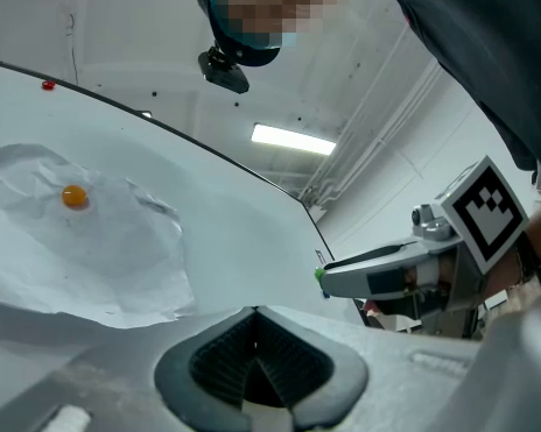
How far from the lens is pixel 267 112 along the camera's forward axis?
2.478 meters

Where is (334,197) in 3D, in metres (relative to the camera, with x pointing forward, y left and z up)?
(3.538, -1.301, 0.378)

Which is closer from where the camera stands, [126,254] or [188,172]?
[126,254]

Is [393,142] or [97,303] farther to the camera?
[393,142]

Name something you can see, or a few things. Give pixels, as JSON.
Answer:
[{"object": "orange magnet", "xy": [74, 195]}]

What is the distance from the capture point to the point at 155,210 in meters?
0.216

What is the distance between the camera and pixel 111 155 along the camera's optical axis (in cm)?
21.1

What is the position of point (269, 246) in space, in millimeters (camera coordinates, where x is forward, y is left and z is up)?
(415, 1, -72)

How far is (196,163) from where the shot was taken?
388 millimetres

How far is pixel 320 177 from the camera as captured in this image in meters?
3.416

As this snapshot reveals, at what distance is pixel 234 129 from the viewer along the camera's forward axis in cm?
250.4

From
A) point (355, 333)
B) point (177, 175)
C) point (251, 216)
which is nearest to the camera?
point (355, 333)

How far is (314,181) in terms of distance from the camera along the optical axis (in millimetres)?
3395

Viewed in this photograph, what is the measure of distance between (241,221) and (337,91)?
129.59 inches

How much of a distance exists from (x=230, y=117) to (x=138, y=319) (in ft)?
8.970

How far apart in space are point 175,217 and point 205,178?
0.170 metres

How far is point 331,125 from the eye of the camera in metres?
3.071

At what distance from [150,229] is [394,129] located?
135.75 inches
